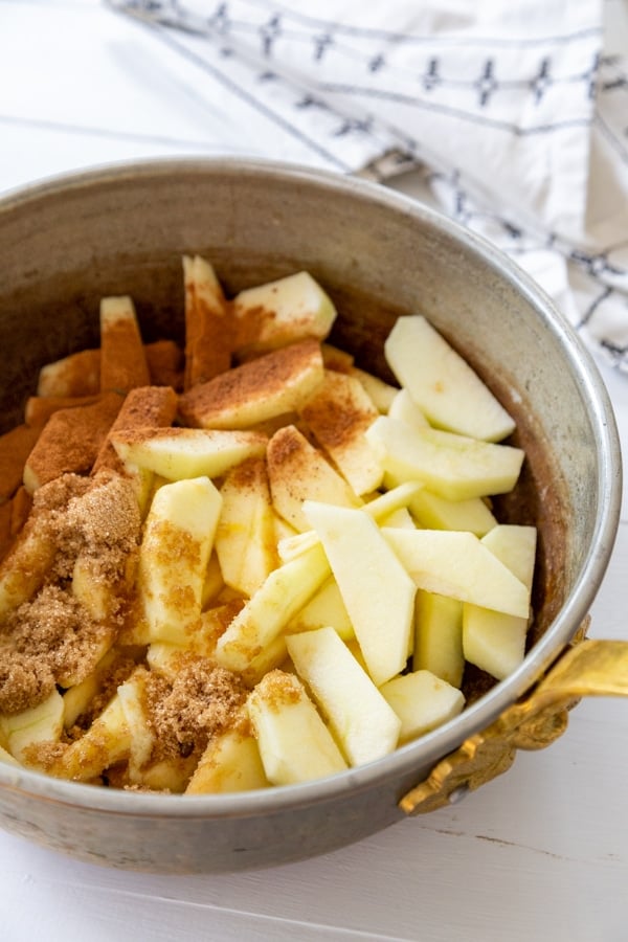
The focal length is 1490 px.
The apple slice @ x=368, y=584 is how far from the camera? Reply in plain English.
Close to 49.4 centimeters.

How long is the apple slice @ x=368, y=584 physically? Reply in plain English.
5.8 centimeters or so.

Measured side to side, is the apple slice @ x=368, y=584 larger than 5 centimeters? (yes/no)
no

